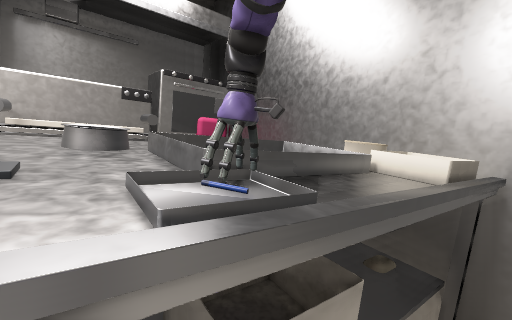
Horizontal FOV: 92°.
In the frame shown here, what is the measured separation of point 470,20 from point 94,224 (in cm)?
195.6

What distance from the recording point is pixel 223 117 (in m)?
0.454

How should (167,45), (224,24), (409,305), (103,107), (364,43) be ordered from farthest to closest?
1. (167,45)
2. (224,24)
3. (103,107)
4. (364,43)
5. (409,305)

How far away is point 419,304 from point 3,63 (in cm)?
408.7

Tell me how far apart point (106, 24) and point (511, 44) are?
3808mm

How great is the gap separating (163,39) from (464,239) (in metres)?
3.879

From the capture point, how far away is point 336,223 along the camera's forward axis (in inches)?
15.87

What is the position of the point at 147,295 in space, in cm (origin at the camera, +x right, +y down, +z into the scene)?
(-11.2, 13.9, 25.5)

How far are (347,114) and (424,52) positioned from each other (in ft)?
2.042

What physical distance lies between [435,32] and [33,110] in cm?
306.0

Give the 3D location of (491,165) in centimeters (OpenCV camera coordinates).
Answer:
(124.1, 2.9, 130.6)

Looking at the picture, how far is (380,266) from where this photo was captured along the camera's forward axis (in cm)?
137.0

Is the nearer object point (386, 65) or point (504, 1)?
point (504, 1)

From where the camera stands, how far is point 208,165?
1.431ft

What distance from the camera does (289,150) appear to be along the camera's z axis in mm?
1617

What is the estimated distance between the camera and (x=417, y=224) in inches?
62.30

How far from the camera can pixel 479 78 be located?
134.6cm

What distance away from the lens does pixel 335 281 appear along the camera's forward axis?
88.8 centimetres

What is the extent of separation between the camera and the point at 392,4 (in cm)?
171.3

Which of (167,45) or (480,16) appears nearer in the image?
(480,16)

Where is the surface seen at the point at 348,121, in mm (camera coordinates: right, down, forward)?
(739, -308, 1980)

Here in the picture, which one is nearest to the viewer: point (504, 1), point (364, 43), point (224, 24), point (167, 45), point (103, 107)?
point (504, 1)

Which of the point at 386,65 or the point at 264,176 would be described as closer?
the point at 264,176
